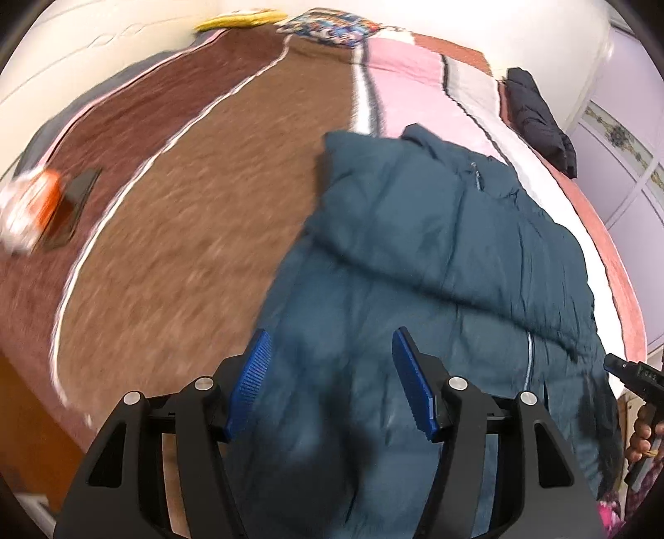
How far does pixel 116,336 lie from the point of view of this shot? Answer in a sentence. It's about 169 millimetres away.
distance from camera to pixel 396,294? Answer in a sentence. It's about 201 millimetres away.
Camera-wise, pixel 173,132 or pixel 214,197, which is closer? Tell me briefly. Pixel 214,197.
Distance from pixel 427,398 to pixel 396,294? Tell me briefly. 136 millimetres or so.
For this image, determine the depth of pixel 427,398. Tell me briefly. Approximately 69 millimetres.
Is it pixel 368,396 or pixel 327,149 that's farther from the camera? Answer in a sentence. That's pixel 327,149.
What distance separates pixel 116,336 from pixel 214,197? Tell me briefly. approx 182 millimetres
